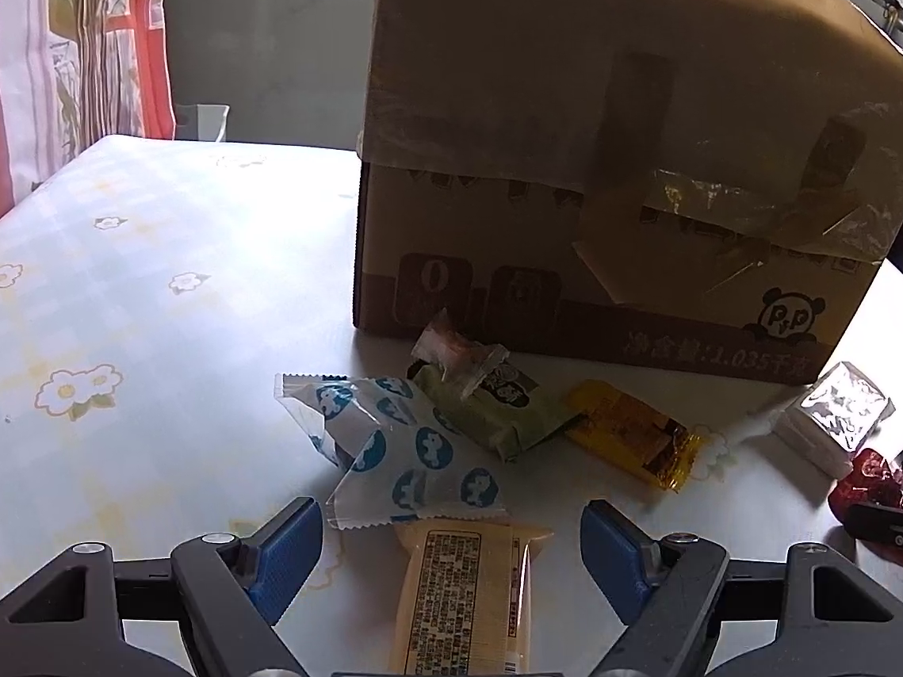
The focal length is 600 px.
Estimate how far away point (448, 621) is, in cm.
16.4
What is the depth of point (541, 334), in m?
0.305
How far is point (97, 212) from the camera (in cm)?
38.0
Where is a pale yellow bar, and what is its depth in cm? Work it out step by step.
Pixel: (464, 600)
Edge pixels: (401, 596), (529, 602)
Apparent size = √((529 − 401)² + (602 − 596)²) = 128 px
True size ≈ 3.9 cm
Distance = focal length × true size ÷ apparent size = 600 × 3.9 ÷ 128 = 18.3 cm
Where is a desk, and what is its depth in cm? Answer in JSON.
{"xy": [64, 327], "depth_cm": 27.8}
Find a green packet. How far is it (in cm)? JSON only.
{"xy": [500, 410], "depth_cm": 25.5}
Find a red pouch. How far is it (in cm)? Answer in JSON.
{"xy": [873, 473], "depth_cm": 25.0}
